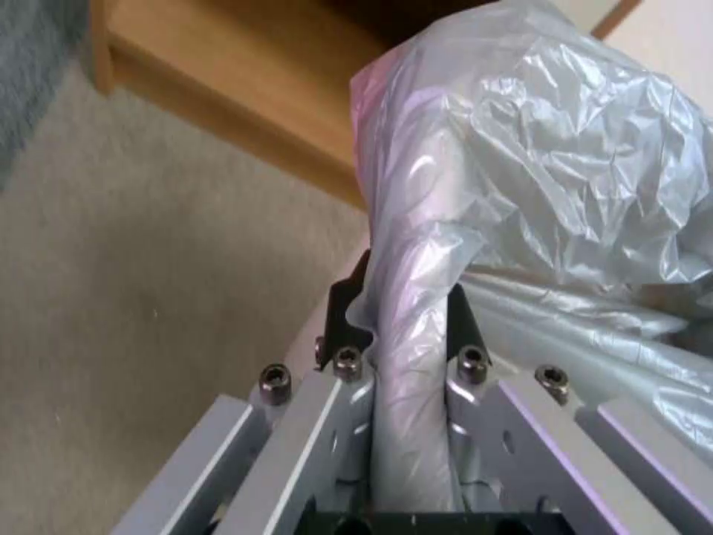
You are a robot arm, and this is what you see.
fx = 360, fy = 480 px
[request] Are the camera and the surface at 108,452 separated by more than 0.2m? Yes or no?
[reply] yes
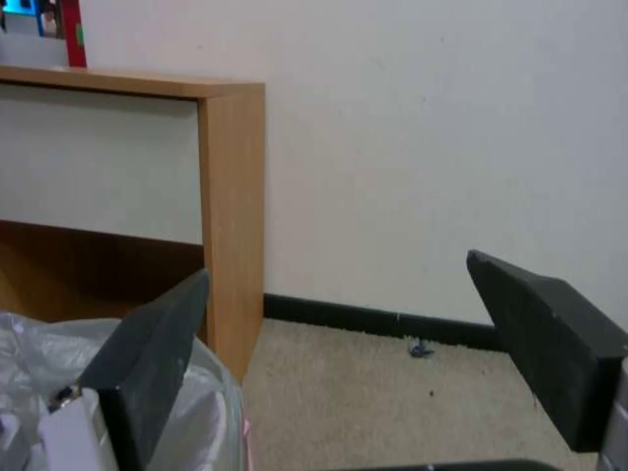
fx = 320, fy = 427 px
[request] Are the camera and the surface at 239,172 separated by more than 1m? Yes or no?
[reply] no
